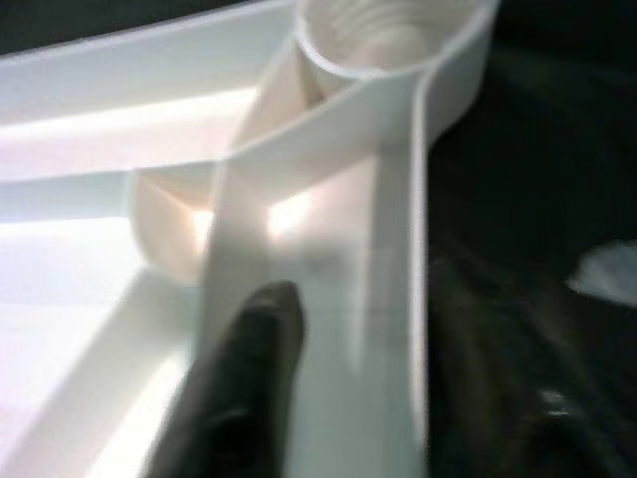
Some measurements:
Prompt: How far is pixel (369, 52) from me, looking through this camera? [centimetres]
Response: The camera is 13.6 cm from pixel (369, 52).

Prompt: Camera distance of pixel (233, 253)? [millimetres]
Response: 127 mm from the camera.

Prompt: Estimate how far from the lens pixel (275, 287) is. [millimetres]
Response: Roughly 101 mm from the viewpoint.

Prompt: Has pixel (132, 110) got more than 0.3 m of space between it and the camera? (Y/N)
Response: N

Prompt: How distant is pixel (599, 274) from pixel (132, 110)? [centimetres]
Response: About 19.0 cm, straight-line.

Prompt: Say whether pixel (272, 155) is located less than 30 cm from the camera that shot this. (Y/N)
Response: Y

